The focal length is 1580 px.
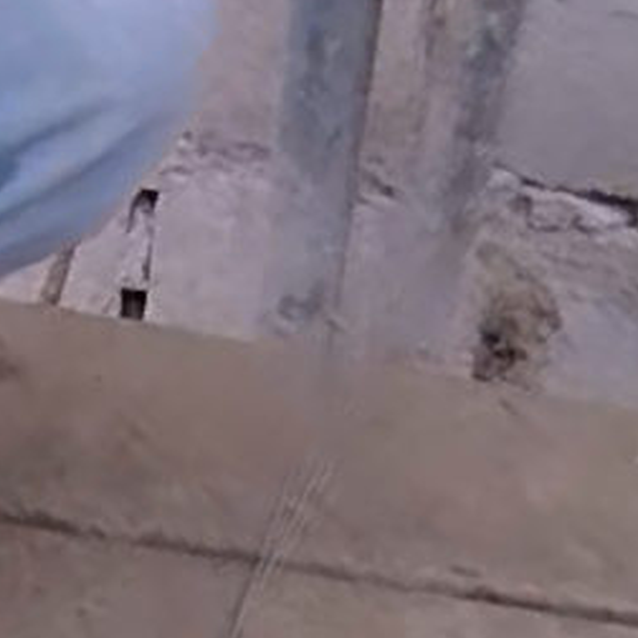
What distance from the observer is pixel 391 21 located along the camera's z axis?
2.536ft

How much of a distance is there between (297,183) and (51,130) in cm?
41.5

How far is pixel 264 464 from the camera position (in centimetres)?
75.9

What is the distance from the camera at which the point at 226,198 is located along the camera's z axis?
1.115 m

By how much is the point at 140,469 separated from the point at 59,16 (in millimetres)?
383

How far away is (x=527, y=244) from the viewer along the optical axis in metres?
1.142

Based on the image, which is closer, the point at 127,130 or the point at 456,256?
the point at 127,130

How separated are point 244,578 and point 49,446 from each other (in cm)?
11.5

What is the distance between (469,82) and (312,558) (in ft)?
0.779

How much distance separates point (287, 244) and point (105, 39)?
44.6cm

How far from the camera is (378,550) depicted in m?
0.731

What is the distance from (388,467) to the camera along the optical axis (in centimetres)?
78.6

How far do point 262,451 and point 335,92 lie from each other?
0.179 metres

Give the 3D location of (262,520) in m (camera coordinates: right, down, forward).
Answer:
(-0.026, 0.091, 0.727)

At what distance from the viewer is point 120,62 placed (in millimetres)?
396

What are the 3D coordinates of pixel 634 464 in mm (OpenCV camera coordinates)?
(158, 73, 817)

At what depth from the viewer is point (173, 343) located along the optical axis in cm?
83.2

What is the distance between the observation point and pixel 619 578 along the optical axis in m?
0.750

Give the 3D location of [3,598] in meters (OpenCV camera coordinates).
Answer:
(-0.134, 0.118, 0.674)
